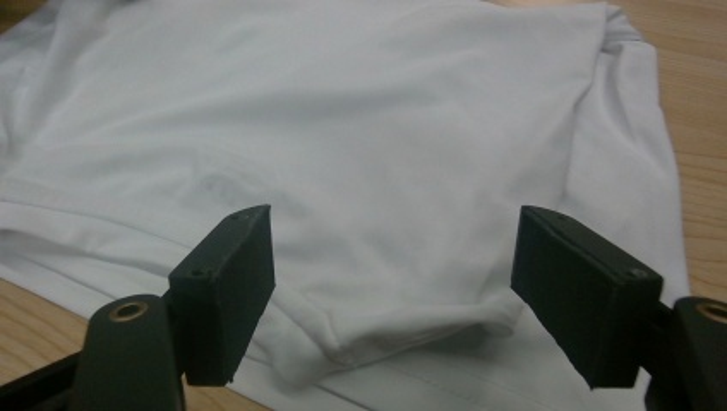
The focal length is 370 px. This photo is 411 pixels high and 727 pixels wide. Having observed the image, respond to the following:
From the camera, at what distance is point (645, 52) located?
0.190m

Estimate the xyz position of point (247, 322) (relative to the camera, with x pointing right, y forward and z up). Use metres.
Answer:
(-0.024, 0.078, -0.025)

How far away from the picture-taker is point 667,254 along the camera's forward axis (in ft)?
0.437

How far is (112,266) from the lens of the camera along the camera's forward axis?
5.32 inches

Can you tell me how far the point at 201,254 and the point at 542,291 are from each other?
73mm

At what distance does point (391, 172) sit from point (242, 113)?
2.98 inches

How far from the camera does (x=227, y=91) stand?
18.0cm

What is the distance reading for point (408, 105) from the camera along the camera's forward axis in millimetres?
173

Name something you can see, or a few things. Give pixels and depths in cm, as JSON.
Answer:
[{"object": "garment", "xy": [412, 327], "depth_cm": 11.5}]

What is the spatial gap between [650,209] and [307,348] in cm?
13.8

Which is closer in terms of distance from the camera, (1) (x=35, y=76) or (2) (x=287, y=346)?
(2) (x=287, y=346)

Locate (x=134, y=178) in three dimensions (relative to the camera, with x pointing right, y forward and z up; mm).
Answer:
(-95, 155, 11)

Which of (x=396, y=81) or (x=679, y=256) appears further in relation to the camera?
(x=396, y=81)

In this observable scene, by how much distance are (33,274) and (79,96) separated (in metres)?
0.093

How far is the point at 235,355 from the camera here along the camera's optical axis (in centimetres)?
7.2

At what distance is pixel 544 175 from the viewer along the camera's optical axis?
151 mm

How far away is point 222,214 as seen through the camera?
0.477 feet
